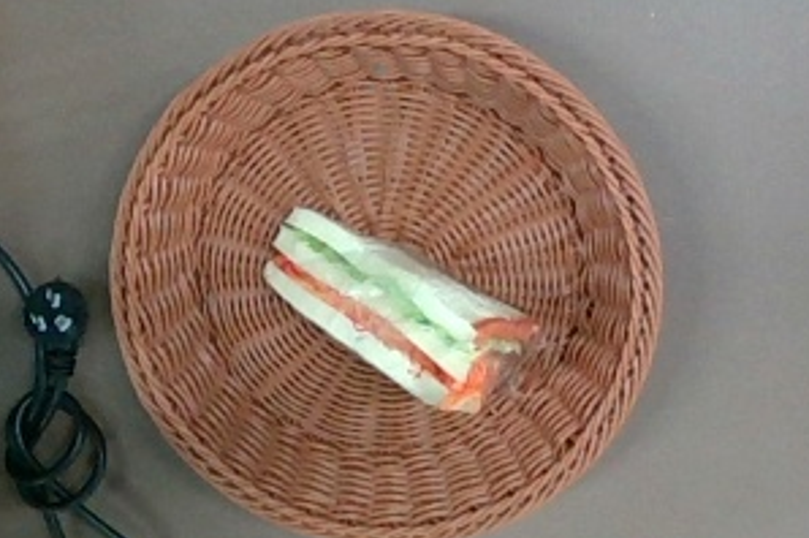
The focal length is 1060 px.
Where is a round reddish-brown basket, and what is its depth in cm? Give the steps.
Location: (422, 129)
Edges: (112, 278), (661, 278)
Size in the image = 661 − 112 = 549 px
True size ≈ 28.9 cm
Distance from the camera = focal length × true size ÷ size in the image = 1060 × 28.9 ÷ 549 = 55.8 cm
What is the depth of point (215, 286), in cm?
60.3
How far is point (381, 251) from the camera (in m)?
0.544
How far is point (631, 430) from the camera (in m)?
0.625
